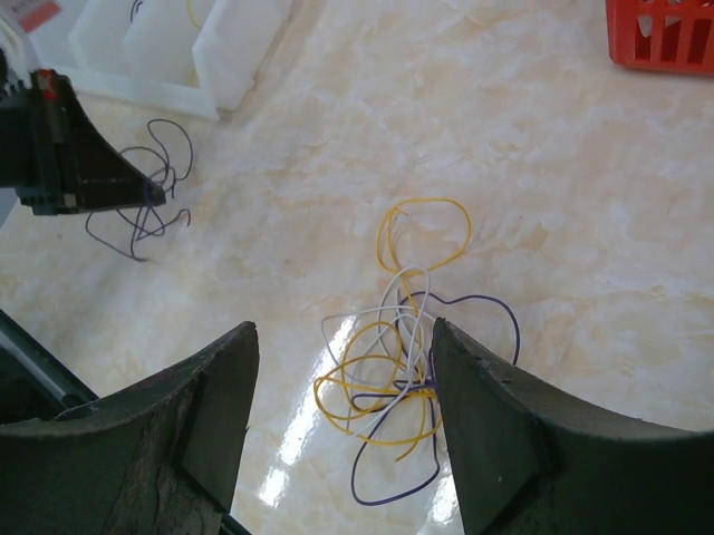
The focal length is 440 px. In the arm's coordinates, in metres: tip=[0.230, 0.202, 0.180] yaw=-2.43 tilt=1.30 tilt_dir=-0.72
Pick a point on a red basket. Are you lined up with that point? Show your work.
Red basket: at (655, 33)
Going straight down, the gripper lands at: (454, 389)
Error right in the picture: about 0.150 m
Error up in the picture: about 0.194 m
Picture right, in the arm's axes = (cos(yaw), sin(yaw)) = (cos(-2.43), sin(-2.43)) = (-0.757, -0.653)
Picture up, in the arm's axes = (-sin(yaw), cos(yaw)) = (0.653, -0.757)
Move = error right * picture right + error up * picture up = 0.150 * (-0.757, -0.653) + 0.194 * (0.653, -0.757) = (0.013, -0.245) m
New position = tip + move = (0.230, 0.202) + (0.013, -0.245) = (0.243, -0.043) m
Length of the move = sqrt(0.013^2 + (-0.245)^2) = 0.245 m
Lined up (within 0.02 m)? 0.245 >= 0.02, so no
